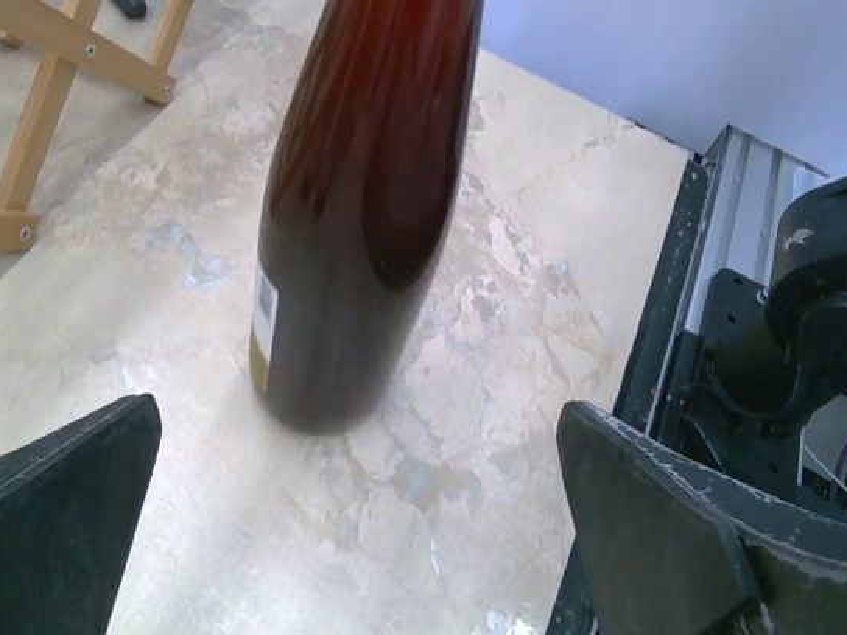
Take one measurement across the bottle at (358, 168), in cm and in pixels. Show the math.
Real size: about 6.4 cm
Endpoints: (276, 150), (455, 191)
Size in pixels = sqrt((455 - 276)^2 + (191 - 150)^2) = 184 px
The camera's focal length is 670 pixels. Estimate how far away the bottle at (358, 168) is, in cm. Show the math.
Distance from the camera = focal length * real size / size in pixels = 670 * 6.4 / 184 = 23.3 cm
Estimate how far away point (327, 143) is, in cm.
21.6
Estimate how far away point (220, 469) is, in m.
0.324
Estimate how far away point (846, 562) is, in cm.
6.4
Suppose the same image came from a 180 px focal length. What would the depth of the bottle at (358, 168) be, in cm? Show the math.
Distance from the camera = focal length * real size / size in pixels = 180 * 6.4 / 184 = 6.3 cm
